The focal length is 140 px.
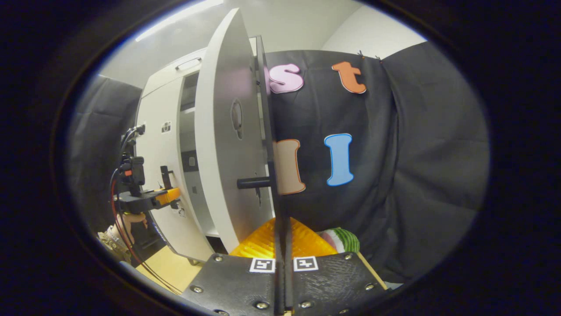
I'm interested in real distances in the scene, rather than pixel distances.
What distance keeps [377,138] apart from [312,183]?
24.2 cm

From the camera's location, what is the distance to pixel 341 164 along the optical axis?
0.349 metres

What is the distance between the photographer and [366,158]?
34.2 cm

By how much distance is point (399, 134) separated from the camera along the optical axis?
0.322m

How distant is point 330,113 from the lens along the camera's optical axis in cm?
33.0

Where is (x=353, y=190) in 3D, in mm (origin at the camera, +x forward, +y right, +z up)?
(359, 210, -96)

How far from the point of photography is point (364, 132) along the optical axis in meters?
0.333

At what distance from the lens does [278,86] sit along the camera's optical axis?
32.9 cm

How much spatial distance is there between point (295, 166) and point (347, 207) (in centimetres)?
21.8

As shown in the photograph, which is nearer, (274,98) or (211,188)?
(211,188)

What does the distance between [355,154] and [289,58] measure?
377 mm

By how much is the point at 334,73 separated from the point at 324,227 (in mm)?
535

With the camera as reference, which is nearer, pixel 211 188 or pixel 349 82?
pixel 211 188

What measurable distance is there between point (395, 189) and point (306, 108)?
41.7 centimetres

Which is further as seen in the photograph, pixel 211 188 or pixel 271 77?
pixel 271 77

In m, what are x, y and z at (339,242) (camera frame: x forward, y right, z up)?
(0.236, 0.123, -0.196)

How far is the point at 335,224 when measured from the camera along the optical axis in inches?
14.95

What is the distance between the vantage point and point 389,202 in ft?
1.201

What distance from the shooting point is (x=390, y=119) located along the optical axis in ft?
1.042

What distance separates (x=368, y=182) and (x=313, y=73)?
39.5 centimetres

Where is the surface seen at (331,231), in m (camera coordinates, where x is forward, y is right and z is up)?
(0.288, 0.123, -0.196)
